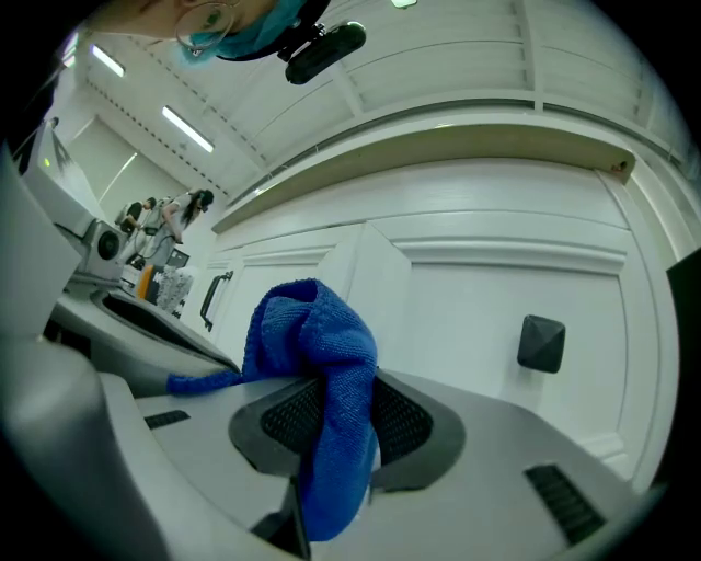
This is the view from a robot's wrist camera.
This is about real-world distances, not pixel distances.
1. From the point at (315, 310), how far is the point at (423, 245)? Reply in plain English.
From the point at (315, 310) to the point at (423, 245) it is 10.0 cm.
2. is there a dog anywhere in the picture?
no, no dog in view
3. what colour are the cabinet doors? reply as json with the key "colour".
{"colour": "white"}
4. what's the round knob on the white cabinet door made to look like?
the knob on the white cabinet door isn't round, it's a dark, squarish one with a faceted face.
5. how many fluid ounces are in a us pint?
there are 16 us fluid ounces in a us pint.
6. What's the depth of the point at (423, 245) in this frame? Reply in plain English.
The range from the camera to the point at (423, 245) is 12.8 cm.
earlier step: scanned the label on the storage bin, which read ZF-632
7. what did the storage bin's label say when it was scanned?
the storage bin's label read ZF-632.
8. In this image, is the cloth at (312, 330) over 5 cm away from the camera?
yes
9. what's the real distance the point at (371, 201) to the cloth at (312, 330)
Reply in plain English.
A string stretched from the point at (371, 201) to the cloth at (312, 330) would measure 16.7 cm.
